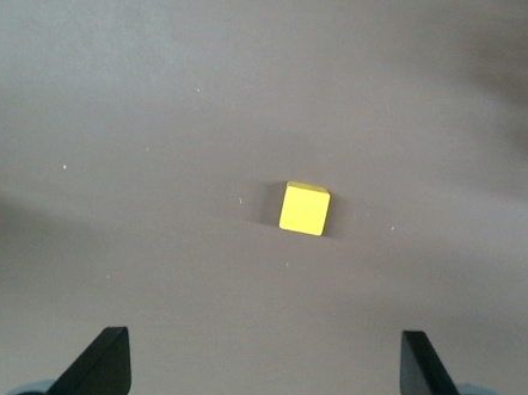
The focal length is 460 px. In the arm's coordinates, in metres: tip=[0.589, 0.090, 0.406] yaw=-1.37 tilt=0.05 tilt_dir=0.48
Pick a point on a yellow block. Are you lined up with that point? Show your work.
Yellow block: pixel (306, 202)
Going straight down, the gripper lands at: (292, 203)
Gap right in the image ~ 0.016 m
Gap up in the image ~ 0.001 m
Image right, in the arm's axes = (cos(yaw), sin(yaw)) = (cos(-1.37), sin(-1.37)) = (0.199, -0.980)
Image up, in the arm's axes = (-sin(yaw), cos(yaw)) = (0.980, 0.199)
Move = gap right * image right + gap up * image up = 0.016 * (0.199, -0.980) + 0.001 * (0.980, 0.199) = (0.004, -0.015) m
New position = tip + move = (0.589, 0.090) + (0.004, -0.015) = (0.593, 0.075) m
Length of the move = sqrt(0.004**2 + (-0.015)**2) = 0.016 m
Lined up (within 0.02 m)? 0.016 < 0.02, so yes
